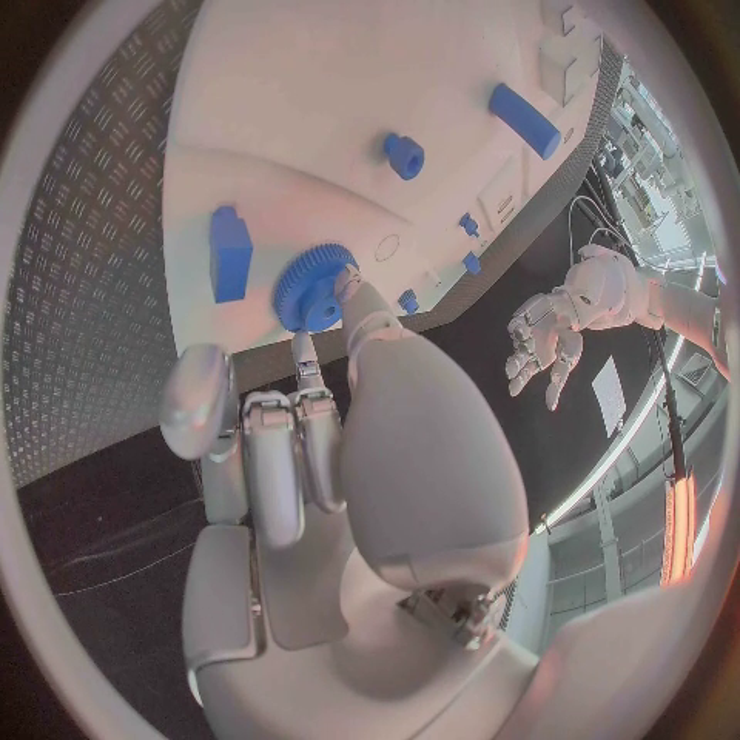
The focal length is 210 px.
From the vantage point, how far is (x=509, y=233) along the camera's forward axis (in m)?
0.300

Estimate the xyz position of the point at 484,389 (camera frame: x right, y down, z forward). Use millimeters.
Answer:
(569, 75, 877)

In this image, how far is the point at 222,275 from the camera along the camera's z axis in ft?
0.194

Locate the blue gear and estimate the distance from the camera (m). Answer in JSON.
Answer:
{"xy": [315, 287], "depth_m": 0.115}

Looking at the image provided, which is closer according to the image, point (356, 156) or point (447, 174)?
point (356, 156)

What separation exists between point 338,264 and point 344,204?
0.028 meters

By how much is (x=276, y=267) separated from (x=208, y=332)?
54 millimetres

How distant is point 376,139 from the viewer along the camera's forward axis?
63 millimetres

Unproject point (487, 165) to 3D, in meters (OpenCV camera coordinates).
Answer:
(0.103, -0.135, 0.122)

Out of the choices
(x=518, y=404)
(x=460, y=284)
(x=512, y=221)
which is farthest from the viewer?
(x=518, y=404)

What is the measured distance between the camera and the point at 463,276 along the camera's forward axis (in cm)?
33.8

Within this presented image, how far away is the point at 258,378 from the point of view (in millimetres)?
195

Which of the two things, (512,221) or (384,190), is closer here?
(384,190)

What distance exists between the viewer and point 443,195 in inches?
4.89

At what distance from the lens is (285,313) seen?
11.9cm

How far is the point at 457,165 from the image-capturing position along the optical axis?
103 millimetres

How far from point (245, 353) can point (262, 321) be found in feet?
0.111

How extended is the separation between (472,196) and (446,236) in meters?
0.044
